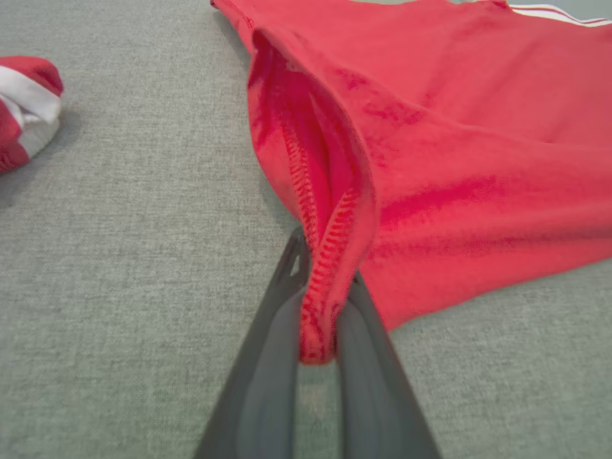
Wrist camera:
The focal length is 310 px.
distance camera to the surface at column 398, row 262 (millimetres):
117
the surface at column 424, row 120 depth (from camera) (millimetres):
146
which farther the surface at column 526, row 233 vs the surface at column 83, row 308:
surface at column 526, row 233
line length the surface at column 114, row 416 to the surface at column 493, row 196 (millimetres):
161
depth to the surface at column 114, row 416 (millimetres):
90
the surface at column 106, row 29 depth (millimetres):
183
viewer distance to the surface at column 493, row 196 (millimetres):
135
